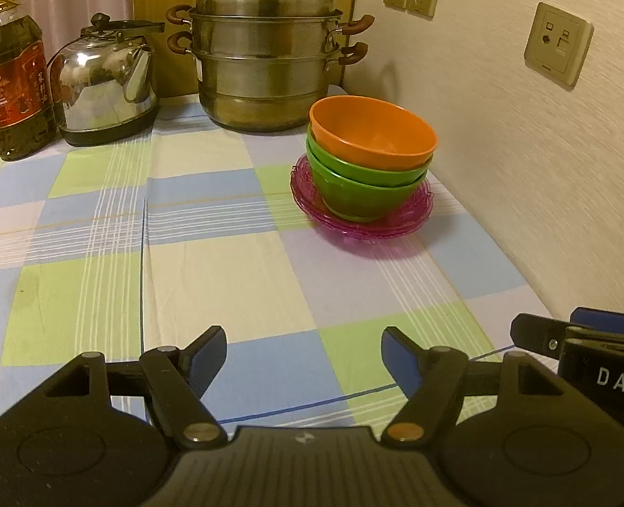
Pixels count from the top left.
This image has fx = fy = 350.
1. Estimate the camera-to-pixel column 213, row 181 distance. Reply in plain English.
Approximately 50 cm.
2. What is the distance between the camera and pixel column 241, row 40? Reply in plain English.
Maybe 48 cm.
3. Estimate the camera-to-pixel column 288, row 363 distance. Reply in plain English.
Roughly 31 cm from the viewpoint.
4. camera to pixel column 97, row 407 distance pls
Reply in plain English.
Maybe 6 cm.
